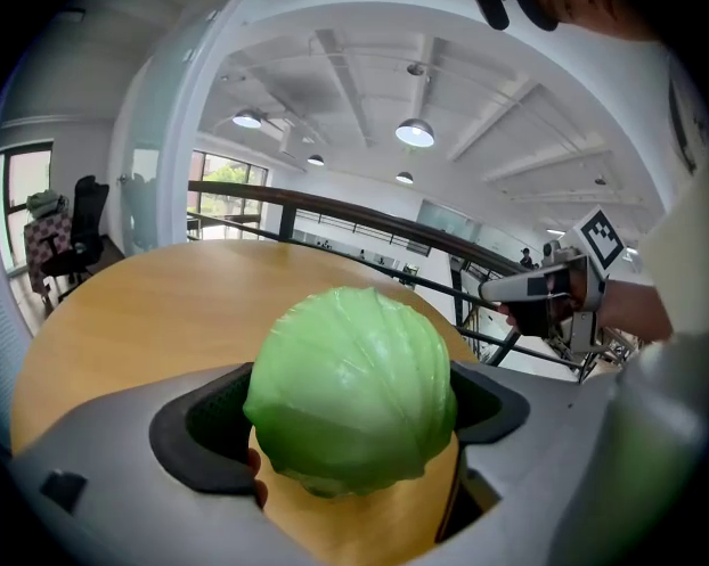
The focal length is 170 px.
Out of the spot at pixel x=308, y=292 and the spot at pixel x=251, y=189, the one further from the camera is the spot at pixel x=251, y=189.
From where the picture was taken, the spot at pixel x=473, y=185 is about 15.8 feet away.
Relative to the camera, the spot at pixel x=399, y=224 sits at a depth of 2.2 feet.
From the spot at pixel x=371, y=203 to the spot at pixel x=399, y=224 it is 19.5 feet.
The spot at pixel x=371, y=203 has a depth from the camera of 19.5 feet.
